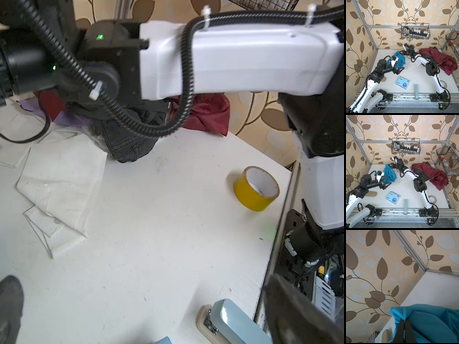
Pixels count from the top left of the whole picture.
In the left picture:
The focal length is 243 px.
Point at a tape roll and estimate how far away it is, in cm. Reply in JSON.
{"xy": [256, 188], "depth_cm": 54.9}
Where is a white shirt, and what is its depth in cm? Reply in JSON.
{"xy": [61, 179], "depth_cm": 47.8}
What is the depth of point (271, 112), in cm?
73.5
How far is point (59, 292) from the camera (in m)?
0.36
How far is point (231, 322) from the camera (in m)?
0.33
